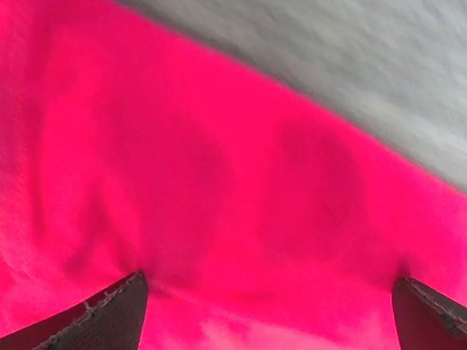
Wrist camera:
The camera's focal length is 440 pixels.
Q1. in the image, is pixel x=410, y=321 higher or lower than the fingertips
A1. Lower

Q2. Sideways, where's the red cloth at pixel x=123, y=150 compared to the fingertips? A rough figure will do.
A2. Left: 0.04 m

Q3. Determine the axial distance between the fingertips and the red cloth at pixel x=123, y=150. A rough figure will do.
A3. 0.02 m

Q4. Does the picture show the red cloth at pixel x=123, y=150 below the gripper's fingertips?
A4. No

